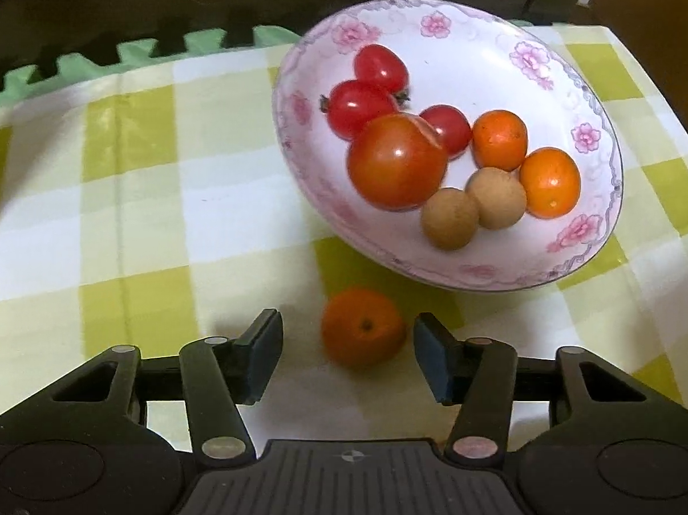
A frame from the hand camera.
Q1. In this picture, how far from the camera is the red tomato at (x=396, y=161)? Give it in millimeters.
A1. around 171 mm

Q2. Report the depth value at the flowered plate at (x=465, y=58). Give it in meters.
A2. around 0.248 m

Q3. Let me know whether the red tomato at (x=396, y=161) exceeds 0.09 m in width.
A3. no

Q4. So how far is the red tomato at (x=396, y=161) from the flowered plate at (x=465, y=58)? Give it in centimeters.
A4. around 12.2 cm

